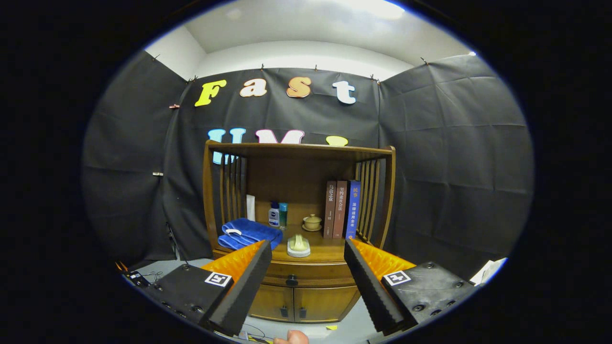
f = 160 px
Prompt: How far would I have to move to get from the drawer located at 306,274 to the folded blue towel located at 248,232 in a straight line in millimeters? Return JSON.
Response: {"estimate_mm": 245}

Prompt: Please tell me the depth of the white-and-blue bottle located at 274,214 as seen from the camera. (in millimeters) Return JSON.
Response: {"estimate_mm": 690}

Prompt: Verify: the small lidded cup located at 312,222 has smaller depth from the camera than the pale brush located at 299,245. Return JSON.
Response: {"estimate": false}

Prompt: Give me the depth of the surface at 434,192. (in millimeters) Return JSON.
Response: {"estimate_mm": 686}

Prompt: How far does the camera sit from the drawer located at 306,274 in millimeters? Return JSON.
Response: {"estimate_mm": 396}

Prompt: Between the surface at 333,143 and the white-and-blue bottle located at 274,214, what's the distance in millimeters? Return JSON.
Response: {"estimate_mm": 708}

